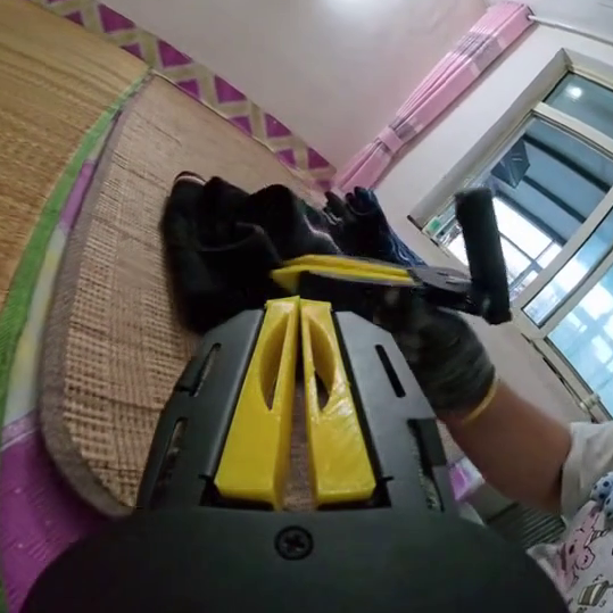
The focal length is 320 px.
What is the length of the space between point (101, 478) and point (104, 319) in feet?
0.400

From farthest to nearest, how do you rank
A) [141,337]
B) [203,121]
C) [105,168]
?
[203,121], [105,168], [141,337]

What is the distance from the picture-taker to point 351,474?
0.212 feet

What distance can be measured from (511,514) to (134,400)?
1554 millimetres

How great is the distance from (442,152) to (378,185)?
1.623ft

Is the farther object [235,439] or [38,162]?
[38,162]

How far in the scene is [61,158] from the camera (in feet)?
0.877

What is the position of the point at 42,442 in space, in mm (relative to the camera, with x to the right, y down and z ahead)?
(-142, 75, 128)

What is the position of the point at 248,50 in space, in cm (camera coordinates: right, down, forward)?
(-34.2, -148.9, 148.9)

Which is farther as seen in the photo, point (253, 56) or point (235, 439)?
point (253, 56)

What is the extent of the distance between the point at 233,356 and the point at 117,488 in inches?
4.88

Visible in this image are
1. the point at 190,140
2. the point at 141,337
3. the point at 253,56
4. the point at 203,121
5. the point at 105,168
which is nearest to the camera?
the point at 141,337

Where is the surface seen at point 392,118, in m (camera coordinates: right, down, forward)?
(0.632, -1.364, 2.041)

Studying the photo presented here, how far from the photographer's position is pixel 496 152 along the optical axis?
1708 mm

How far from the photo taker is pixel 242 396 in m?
0.082

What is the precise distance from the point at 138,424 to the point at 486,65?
2.658 m

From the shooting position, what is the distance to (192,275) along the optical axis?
29.6 cm

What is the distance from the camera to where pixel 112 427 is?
16.2 cm

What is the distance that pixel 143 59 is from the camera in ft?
4.203

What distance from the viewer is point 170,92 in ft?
3.524

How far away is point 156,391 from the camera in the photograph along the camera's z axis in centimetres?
20.7

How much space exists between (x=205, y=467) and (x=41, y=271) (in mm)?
228

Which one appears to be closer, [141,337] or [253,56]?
[141,337]
